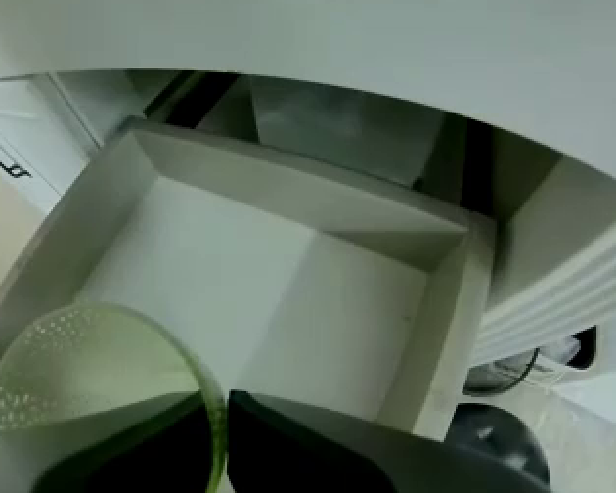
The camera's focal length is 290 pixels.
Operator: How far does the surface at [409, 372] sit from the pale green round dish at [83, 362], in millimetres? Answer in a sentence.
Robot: The actual distance between the pale green round dish at [83, 362] and the surface at [409, 372] is close to 161 millimeters.
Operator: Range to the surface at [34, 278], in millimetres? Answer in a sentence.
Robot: The z-distance from the camera to the surface at [34, 278] is 152 millimeters.
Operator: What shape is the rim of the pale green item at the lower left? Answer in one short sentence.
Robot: Its rim is round.
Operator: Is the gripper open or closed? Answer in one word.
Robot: Closed
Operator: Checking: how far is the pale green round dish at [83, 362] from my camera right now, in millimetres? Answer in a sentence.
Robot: The estimated depth of the pale green round dish at [83, 362] from the camera is 103 millimeters.
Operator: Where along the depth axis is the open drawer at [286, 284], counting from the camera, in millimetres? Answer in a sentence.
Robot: The open drawer at [286, 284] is at a depth of 190 millimeters.
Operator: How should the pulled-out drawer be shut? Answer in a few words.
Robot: Push its front gently inward.
